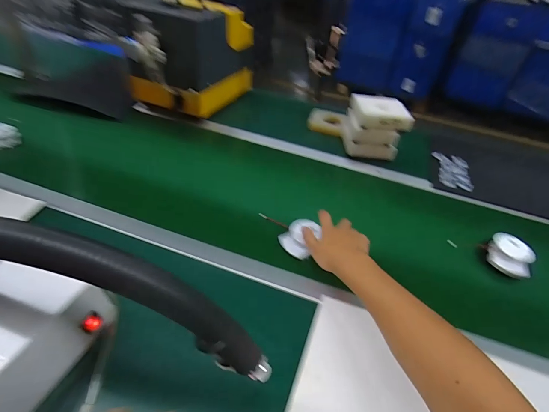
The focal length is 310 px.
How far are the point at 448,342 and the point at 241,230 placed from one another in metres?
0.76

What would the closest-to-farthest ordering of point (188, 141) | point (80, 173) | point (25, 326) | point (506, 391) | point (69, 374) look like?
point (506, 391) < point (25, 326) < point (69, 374) < point (80, 173) < point (188, 141)

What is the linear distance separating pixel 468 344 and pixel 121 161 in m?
0.89

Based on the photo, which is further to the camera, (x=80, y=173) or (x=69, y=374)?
(x=80, y=173)

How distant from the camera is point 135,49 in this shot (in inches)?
32.61

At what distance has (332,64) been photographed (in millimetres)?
952

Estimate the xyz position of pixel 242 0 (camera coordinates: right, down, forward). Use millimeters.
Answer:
(-199, -1319, 1990)

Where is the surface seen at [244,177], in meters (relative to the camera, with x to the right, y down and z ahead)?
(-0.096, -0.092, 1.020)

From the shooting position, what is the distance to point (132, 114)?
0.97m

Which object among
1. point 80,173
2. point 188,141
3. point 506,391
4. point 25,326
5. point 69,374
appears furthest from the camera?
point 188,141

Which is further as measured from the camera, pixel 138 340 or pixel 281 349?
pixel 281 349

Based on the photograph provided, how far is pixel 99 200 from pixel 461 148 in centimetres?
126.2

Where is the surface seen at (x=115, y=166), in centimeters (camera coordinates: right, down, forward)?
(-43.7, -10.9, 87.7)

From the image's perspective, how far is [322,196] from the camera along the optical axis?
0.99 metres

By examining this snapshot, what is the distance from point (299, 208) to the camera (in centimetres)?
101.5

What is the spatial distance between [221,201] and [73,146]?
0.43 meters

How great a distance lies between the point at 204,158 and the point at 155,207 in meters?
0.21

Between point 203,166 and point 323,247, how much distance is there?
1.954 feet

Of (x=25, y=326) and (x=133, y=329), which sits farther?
(x=133, y=329)

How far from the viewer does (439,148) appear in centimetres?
123.6

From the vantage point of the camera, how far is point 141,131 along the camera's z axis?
93.0 cm

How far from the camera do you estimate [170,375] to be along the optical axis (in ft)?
1.44

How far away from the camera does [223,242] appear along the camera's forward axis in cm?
99.5
